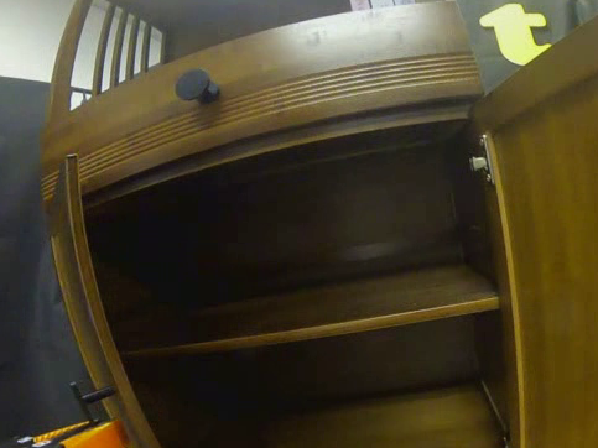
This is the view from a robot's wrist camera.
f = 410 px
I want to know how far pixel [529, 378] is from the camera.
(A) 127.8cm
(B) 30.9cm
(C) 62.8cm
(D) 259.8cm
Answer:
B
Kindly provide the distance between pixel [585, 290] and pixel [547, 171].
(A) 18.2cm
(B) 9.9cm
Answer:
B
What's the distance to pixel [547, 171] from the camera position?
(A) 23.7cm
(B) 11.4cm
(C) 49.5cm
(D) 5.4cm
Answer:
A
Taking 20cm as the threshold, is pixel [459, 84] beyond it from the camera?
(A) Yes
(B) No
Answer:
A
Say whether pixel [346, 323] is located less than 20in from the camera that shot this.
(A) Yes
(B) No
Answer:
A
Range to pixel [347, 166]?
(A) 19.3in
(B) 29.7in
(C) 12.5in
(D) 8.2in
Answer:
B
